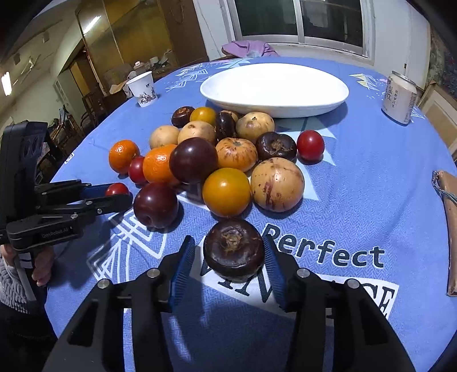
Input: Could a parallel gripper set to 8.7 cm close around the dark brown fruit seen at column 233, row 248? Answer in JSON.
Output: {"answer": true}
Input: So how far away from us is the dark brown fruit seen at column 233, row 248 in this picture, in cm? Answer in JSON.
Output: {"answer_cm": 10.8}
